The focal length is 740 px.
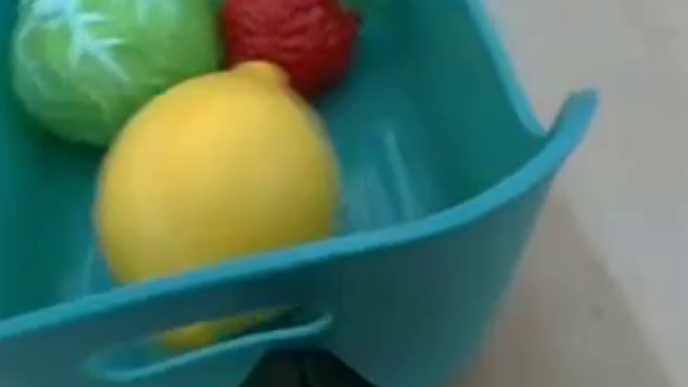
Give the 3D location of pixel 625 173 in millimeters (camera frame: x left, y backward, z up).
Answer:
(-57, -162, 4)

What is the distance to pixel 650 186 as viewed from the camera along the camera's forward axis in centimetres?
15.9

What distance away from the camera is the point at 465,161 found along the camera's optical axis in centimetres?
13.8

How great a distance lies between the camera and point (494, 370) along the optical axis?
0.139 meters

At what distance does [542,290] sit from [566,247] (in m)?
0.011

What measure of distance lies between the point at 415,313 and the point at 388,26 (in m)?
0.090

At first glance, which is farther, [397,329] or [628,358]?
[628,358]

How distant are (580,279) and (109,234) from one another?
0.089 meters

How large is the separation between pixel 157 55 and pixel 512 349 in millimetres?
91

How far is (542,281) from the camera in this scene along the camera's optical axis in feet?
0.488

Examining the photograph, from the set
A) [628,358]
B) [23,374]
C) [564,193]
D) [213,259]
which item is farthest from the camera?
[564,193]

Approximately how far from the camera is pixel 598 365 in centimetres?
13.7

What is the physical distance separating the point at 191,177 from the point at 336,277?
37mm

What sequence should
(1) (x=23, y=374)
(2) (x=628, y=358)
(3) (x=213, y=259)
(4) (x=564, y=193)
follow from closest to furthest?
(1) (x=23, y=374)
(3) (x=213, y=259)
(2) (x=628, y=358)
(4) (x=564, y=193)

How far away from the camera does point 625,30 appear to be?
0.187 m

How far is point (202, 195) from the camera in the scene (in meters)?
0.115

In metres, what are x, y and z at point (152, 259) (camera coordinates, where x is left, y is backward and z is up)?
(0.031, -0.115, -0.011)

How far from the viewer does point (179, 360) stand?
0.098m

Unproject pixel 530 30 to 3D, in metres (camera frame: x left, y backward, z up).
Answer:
(-0.044, -0.192, 0.039)

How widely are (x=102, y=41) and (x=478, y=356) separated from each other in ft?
0.318

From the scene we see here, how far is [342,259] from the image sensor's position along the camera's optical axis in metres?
0.087

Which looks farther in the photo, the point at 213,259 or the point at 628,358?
the point at 628,358

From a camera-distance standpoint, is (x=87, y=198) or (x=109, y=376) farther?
(x=87, y=198)
